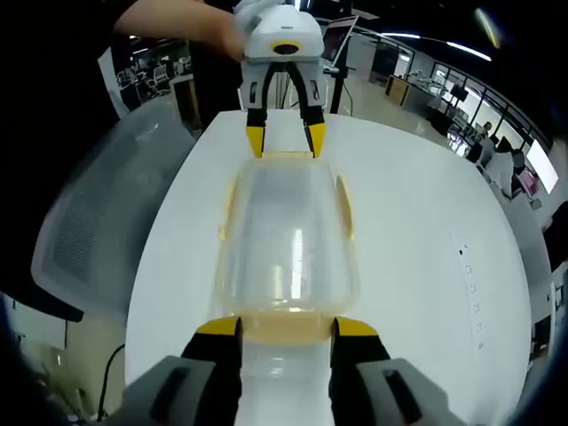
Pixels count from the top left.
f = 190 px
Say which is nearer to the lens: pixel (336,151) or pixel (167,329).
=> pixel (167,329)
Say which is nearer to the lens: pixel (257,118) or pixel (359,248).
=> pixel (257,118)
Say which is nearer to the lens: pixel (294,232) or pixel (214,202).
=> pixel (294,232)
Please tell me the depth of pixel (247,384) as seen from the camera. Use mm.
=> 153 millimeters
If you stretched a string from pixel (214,202) straight to pixel (359,248), how long would it be (mm)?
=> 239 millimeters
